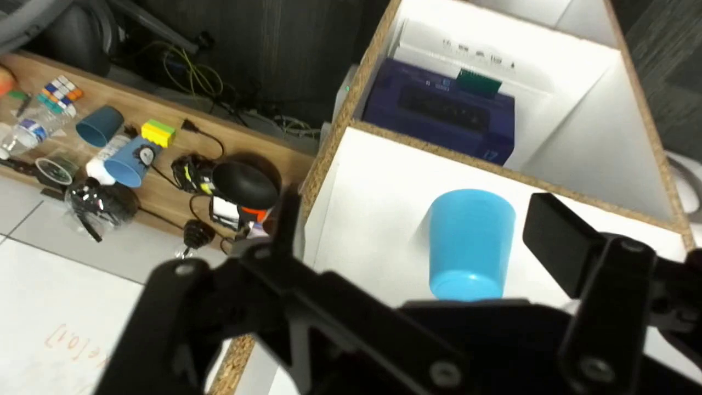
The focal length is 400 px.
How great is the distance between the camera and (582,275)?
0.13 metres

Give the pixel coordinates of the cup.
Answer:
(471, 246)

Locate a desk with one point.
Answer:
(162, 201)

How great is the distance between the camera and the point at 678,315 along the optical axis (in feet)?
0.37

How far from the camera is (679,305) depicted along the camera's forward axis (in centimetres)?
11.0
